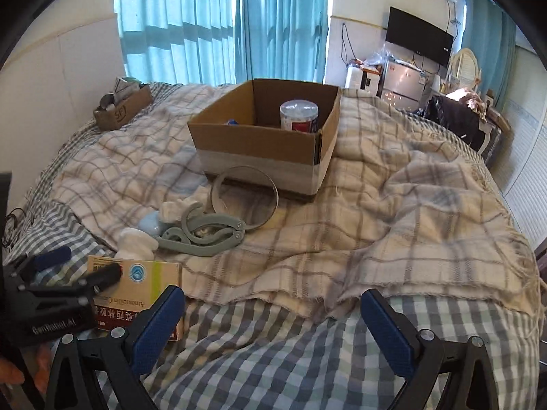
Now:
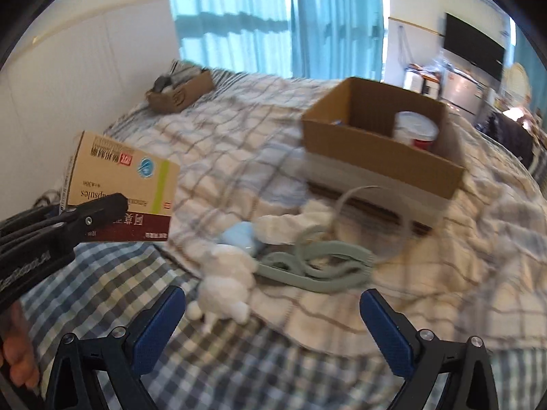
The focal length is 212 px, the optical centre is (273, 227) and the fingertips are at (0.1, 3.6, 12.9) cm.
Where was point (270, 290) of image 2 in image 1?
[168, 258]
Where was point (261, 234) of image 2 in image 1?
[160, 217]
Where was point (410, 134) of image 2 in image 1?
[291, 119]
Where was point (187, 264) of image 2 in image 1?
[114, 246]
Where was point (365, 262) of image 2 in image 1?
[235, 227]
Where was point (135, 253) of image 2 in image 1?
[78, 240]
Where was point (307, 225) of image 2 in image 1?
[190, 203]
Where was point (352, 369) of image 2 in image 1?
[223, 313]
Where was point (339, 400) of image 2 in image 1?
[211, 339]
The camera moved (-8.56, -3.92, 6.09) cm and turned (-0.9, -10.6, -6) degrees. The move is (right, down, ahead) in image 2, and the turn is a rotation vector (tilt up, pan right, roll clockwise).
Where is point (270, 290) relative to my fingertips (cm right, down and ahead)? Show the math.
Match in image 1: (168, 258)
Lens distortion: too large to triangulate
Depth ~ 20.2 cm
Right of the camera ~ -0.3 cm
Down from the camera ~ 6.2 cm
Offset = (right, down, depth) - fingertips = (-0.3, 6.2, 20.2) - (0.1, 3.6, 12.9) = (-0.4, 2.6, 7.3) cm
If I closed now, would that point be between the fingertips? no
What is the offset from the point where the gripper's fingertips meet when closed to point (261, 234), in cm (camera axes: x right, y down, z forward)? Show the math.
Match in image 1: (160, 217)
Lens distortion: too large to triangulate
Depth ~ 21.8 cm
Right of the camera = (x - centre x) * depth / focal length = (261 - 273) * 21.8 / 212 = -1.2 cm
Down from the camera = (y - centre y) * depth / focal length = (234 - 227) * 21.8 / 212 = 0.7 cm
Offset = (right, down, depth) - fingertips = (-1.2, 0.7, 21.8) - (0.1, 3.6, 12.9) = (-1.3, -2.9, 8.9) cm
If I closed now, would that point be between the fingertips? no
